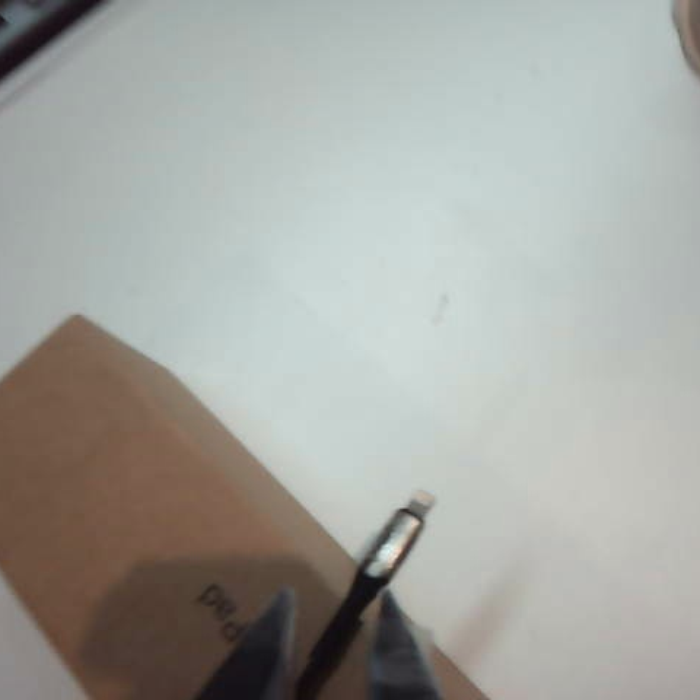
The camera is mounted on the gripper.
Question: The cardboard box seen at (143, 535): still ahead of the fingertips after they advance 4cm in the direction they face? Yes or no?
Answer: Yes.

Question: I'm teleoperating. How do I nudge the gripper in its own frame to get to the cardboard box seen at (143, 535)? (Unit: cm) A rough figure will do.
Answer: Left: 7cm; down: 6cm; forward: 8cm.

